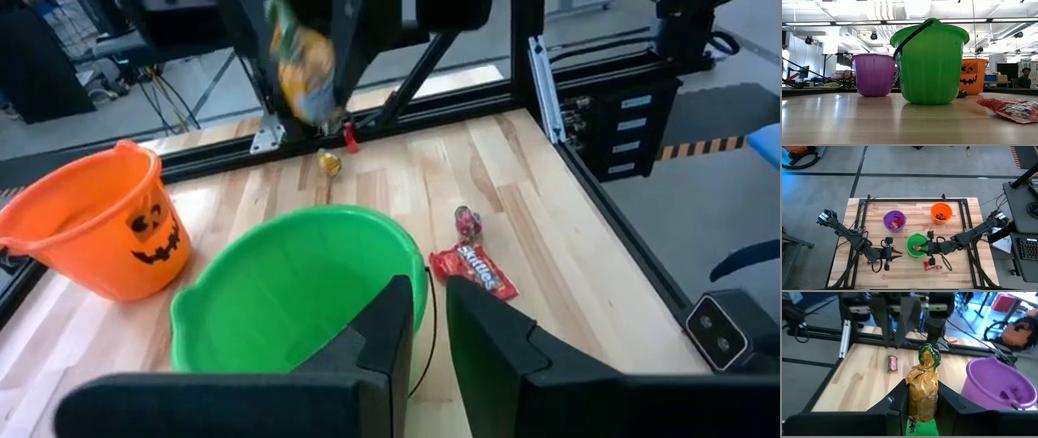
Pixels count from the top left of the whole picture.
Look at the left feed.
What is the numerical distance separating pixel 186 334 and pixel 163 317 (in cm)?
23.1

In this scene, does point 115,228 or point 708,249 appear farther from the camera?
point 708,249

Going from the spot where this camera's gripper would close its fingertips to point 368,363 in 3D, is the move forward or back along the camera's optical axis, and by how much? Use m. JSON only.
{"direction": "back", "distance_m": 0.049}

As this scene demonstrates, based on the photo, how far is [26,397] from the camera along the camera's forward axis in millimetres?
397

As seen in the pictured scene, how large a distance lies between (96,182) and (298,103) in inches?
18.15

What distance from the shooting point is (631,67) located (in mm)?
610

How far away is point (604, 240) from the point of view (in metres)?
0.40

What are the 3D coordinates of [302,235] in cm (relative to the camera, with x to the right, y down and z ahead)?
(-7.5, 1.1, 32.8)

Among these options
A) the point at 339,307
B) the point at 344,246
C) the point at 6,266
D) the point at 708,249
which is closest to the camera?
the point at 344,246

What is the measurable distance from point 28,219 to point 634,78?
814 mm

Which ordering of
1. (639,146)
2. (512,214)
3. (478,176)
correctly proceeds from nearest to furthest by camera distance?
(512,214)
(478,176)
(639,146)

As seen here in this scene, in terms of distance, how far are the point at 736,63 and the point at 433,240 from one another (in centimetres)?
253.7

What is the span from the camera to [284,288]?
1.104 feet

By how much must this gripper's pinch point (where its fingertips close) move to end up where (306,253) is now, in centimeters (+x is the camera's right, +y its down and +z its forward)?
(-8.4, 0.6, 22.6)

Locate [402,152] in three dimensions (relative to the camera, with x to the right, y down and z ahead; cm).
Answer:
(1.4, -10.4, 58.7)

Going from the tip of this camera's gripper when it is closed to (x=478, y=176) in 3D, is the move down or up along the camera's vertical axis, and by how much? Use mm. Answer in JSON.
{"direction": "up", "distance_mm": 78}

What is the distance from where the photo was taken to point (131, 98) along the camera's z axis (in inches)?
139.08

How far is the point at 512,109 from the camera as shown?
613 millimetres

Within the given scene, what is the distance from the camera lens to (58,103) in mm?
3454

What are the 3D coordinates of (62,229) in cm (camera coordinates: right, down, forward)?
(-39.1, 0.8, 46.0)

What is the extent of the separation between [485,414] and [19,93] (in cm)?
474.2

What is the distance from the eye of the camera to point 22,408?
1.274ft

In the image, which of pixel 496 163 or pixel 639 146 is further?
pixel 639 146

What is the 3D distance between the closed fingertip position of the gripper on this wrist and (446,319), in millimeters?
274

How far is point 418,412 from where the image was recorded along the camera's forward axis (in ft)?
1.03

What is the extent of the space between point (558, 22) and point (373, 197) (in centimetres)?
318.7

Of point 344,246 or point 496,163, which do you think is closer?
point 344,246
